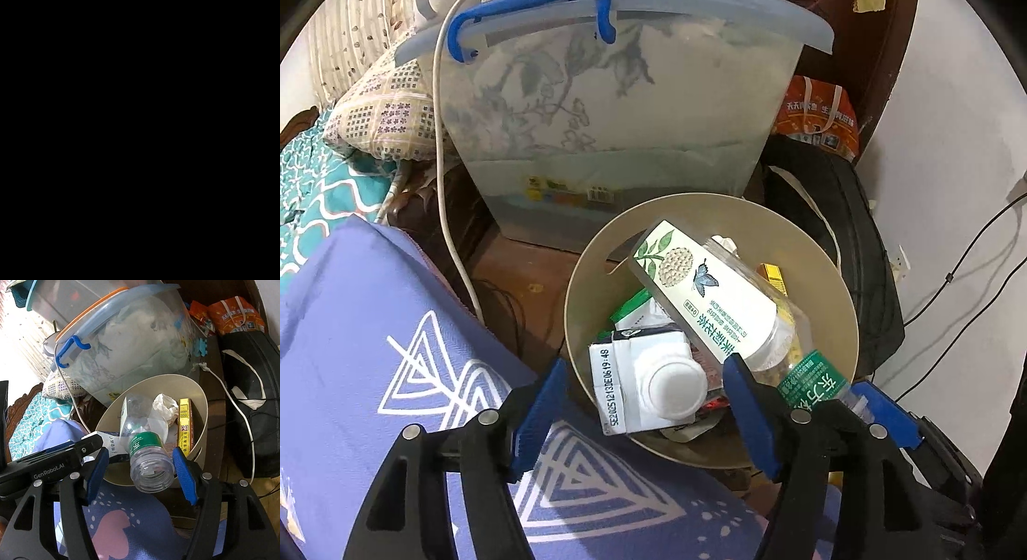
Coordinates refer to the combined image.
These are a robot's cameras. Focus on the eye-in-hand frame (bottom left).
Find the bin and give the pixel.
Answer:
(202, 414)

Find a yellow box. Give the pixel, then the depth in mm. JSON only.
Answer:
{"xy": [185, 426], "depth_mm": 200}

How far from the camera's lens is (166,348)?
0.258 meters

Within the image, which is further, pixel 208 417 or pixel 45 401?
pixel 45 401

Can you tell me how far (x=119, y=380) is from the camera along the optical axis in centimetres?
36.4

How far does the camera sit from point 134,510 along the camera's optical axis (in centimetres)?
14.4

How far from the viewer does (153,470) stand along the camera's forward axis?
4.17 inches

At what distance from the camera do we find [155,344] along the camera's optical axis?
0.248m

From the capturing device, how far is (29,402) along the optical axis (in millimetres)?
1663

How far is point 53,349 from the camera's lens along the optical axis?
1.101 feet

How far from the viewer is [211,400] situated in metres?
0.397

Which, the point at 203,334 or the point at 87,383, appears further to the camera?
the point at 203,334

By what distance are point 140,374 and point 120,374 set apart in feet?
0.186

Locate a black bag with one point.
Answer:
(269,400)

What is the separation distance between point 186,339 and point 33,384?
8.381 feet

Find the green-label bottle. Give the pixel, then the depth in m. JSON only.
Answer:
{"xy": [149, 461], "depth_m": 0.108}

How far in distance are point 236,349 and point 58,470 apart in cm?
67.2

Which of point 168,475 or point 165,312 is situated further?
point 165,312

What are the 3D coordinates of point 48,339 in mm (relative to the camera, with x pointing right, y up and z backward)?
(-316, 277, -312)

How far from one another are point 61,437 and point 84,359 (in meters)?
0.243

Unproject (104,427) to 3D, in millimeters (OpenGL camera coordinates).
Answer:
(-77, -16, -276)
